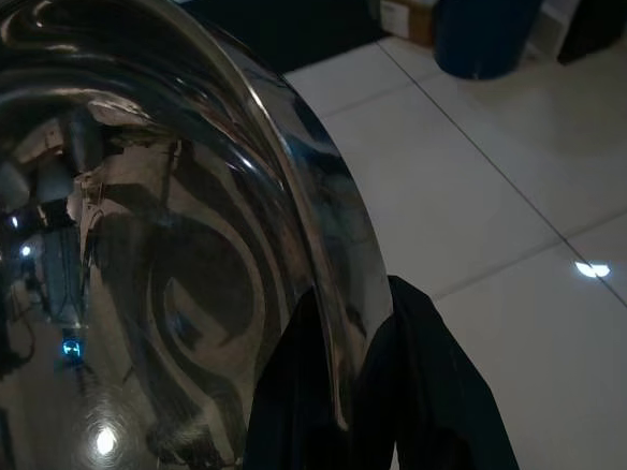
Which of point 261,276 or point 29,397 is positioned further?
point 29,397

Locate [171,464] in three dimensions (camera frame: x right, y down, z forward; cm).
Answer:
(-4.2, 6.8, 12.9)

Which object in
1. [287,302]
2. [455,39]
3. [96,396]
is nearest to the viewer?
[287,302]

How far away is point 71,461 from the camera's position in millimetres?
143

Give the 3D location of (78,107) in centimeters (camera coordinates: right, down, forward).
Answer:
(-7.3, -3.9, 13.5)

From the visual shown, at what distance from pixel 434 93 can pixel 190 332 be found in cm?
114.6

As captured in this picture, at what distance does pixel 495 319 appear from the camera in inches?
31.79

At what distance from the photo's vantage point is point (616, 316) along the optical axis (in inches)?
31.29

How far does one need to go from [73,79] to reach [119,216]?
42 millimetres

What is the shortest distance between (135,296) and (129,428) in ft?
0.138

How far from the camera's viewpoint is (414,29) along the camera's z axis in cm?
123.6

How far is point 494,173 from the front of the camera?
978 millimetres

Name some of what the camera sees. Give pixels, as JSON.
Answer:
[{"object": "steel bowl", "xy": [129, 232]}]

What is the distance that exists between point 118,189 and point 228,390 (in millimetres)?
71

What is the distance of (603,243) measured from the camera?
0.863m

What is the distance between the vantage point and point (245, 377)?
12.1 centimetres

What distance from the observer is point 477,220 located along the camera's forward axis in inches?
36.12
